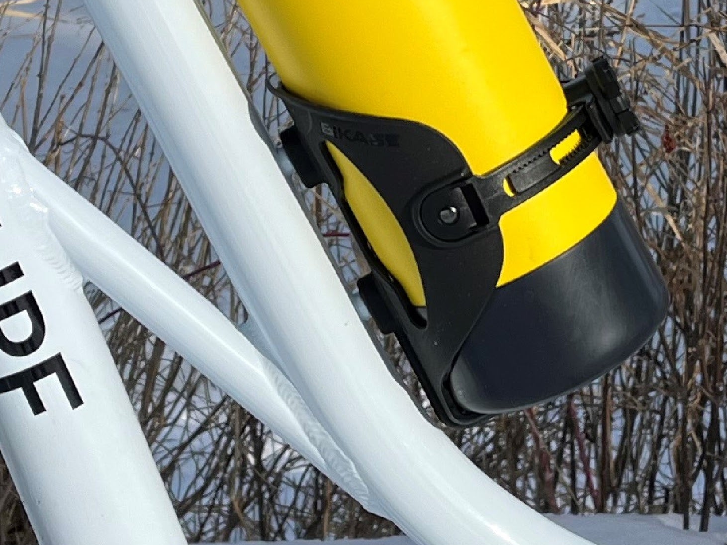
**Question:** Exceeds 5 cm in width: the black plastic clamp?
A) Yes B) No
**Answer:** A) Yes

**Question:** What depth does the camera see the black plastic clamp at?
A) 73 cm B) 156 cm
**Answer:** A) 73 cm

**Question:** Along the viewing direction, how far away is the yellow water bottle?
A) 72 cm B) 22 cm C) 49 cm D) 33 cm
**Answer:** A) 72 cm

